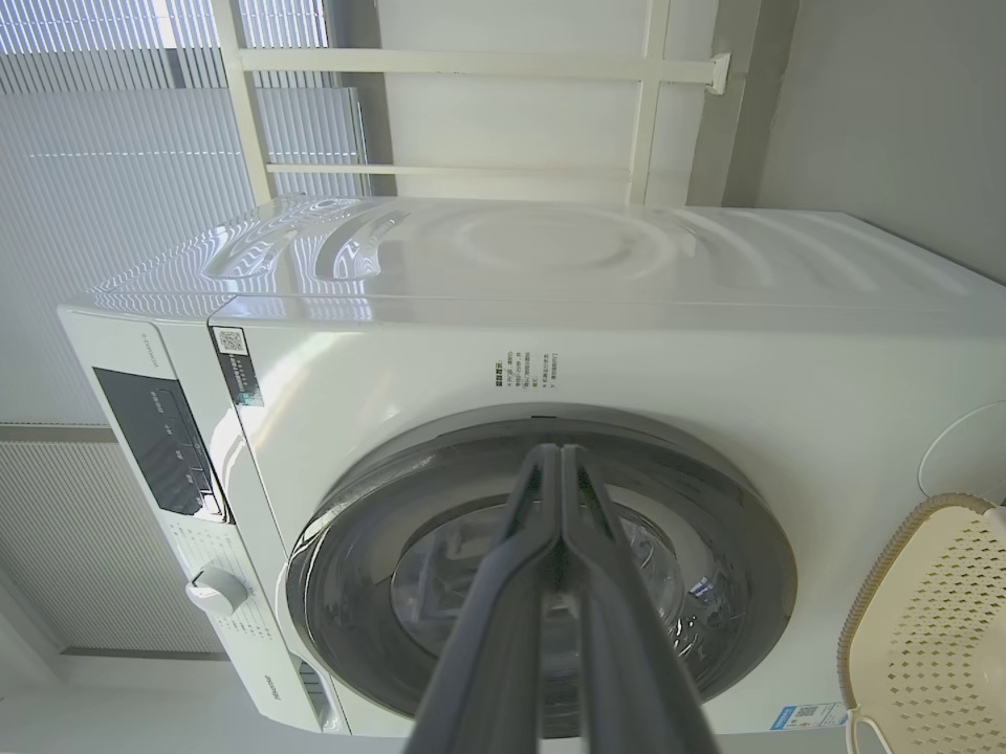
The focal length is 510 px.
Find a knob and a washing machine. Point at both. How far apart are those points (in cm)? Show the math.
Knob: at (216, 593), depth ≈ 48.5 cm
Washing machine: at (799, 380), depth ≈ 38.1 cm
Offset in the image plane ≈ 55.1 cm
Depth offset = 48.5 − 38.1 = 10.4 cm
Distance = √(offset in the image plane² + depth offset²) = √(55.1² + 10.4²) = 56.1 cm
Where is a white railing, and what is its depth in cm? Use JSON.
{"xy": [650, 69], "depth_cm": 94.9}
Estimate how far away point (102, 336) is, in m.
0.36
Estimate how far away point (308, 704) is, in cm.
61.8
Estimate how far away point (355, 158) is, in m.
1.05
